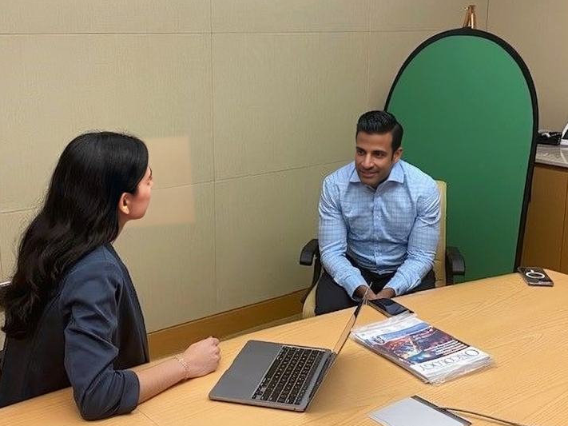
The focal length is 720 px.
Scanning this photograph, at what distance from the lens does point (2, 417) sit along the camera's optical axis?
4.94ft

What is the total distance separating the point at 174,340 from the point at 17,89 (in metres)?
1.33

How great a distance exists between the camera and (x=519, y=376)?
67.3 inches

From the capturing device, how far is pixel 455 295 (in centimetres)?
223

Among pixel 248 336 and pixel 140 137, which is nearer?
pixel 248 336

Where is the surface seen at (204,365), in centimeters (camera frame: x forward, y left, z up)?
(169, 19, -36)

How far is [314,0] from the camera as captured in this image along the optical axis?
135 inches

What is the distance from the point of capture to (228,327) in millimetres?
3524

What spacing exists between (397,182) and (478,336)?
1.05 metres

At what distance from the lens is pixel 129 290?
1701 mm

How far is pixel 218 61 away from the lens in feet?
10.4

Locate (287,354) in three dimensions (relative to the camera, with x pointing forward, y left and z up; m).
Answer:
(1.77, -0.01, -0.35)

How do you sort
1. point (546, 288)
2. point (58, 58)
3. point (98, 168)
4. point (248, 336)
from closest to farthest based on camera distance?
point (98, 168)
point (248, 336)
point (546, 288)
point (58, 58)

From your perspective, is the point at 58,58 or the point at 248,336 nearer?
the point at 248,336

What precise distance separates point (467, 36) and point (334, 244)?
4.12 feet

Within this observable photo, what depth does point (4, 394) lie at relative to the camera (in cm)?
169

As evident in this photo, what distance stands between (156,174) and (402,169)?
1.04m

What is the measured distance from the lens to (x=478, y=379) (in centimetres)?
170

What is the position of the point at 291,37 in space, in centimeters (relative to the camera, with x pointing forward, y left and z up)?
(339, -4, 83)

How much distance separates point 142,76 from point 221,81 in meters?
0.39

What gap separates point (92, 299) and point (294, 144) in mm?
2139

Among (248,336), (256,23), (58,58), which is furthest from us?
(256,23)

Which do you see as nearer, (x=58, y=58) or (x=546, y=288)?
(x=546, y=288)
